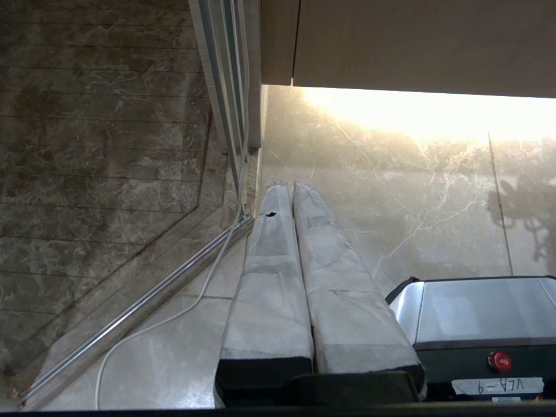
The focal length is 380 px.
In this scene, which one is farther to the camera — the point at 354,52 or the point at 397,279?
the point at 397,279

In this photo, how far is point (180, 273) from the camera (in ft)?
2.189

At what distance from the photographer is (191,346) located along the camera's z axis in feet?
2.132

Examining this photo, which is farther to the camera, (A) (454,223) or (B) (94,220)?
(A) (454,223)

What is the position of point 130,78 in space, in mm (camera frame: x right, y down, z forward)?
(-338, -297, 837)

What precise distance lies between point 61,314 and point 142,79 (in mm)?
527

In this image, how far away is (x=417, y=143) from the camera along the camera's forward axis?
0.858 meters

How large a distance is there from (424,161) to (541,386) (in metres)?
0.487

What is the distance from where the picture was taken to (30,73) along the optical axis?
0.825m

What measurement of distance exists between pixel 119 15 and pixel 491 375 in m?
1.032

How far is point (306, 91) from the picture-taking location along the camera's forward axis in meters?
0.877

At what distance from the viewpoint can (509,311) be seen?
1.615ft

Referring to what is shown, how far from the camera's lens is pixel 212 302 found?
0.684m

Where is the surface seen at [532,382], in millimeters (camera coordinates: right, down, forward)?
(308, 212, 471)

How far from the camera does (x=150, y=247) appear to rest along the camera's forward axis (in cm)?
69.5

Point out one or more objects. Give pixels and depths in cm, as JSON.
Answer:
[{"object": "floor", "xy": [408, 191], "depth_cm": 80.8}]

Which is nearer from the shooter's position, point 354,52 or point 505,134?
point 354,52

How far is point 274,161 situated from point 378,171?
0.226m
